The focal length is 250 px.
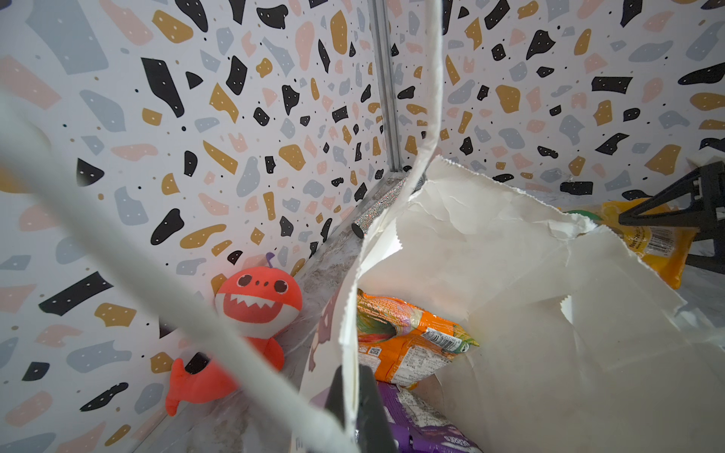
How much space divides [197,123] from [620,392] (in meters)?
0.480

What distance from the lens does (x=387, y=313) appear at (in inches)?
8.93

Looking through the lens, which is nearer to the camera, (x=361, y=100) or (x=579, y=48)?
(x=579, y=48)

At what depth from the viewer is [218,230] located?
1.292ft

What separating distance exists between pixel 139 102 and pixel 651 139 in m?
0.807

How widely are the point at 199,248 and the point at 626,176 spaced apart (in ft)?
2.631

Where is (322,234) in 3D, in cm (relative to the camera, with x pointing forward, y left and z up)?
(59.2, 8.2, 0.8)

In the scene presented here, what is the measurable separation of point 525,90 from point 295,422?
666mm

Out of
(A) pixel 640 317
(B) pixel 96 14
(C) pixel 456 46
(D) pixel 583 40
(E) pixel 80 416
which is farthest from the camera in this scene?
(C) pixel 456 46

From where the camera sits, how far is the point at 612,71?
44.3cm

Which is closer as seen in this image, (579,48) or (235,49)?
(235,49)

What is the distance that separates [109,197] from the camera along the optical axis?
28.5cm

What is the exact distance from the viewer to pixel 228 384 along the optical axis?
35.0cm

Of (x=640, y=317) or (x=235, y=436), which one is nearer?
(x=640, y=317)

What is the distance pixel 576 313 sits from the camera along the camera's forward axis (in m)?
0.179

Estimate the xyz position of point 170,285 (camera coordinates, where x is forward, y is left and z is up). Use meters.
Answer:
(0.346, 0.256, -0.059)

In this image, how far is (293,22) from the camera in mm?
421

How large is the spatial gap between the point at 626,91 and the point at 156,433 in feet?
2.986

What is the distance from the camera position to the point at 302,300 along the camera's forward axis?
0.419 meters

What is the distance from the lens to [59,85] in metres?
0.240

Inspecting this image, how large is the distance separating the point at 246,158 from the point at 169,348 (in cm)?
29.0

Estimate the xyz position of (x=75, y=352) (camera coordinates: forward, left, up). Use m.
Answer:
(0.289, 0.323, -0.121)

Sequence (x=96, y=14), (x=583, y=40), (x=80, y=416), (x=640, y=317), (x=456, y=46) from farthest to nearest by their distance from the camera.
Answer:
1. (x=456, y=46)
2. (x=583, y=40)
3. (x=80, y=416)
4. (x=96, y=14)
5. (x=640, y=317)
